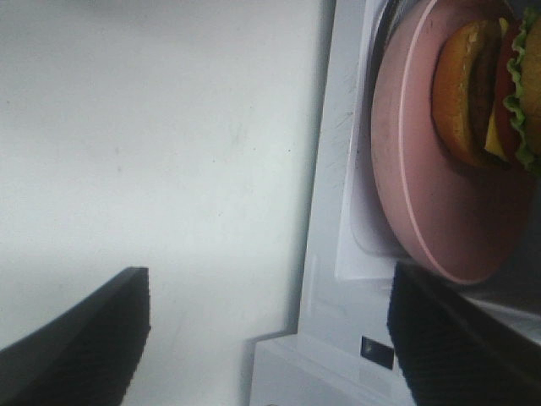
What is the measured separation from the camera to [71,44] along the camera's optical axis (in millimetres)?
211

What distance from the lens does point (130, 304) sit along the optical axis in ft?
0.338

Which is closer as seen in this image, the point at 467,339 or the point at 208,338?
the point at 467,339

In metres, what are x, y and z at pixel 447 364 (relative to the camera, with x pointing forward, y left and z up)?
(0.090, -0.037, -0.038)

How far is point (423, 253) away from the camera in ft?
0.843

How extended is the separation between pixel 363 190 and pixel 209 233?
0.101m

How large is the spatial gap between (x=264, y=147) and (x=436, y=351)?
0.678 ft

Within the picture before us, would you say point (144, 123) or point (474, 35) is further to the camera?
point (474, 35)

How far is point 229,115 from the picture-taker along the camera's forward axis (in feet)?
0.881

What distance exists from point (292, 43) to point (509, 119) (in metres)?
0.149

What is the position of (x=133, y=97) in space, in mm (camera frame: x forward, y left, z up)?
(231, 75, 48)

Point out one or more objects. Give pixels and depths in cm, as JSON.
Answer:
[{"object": "burger", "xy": [483, 94], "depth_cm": 27.8}]

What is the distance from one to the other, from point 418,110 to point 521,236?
140mm

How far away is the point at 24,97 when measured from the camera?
19.9 cm

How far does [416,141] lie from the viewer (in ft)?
0.977

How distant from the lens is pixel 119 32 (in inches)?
8.84

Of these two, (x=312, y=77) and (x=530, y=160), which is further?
(x=312, y=77)

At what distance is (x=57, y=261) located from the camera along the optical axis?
0.211 meters
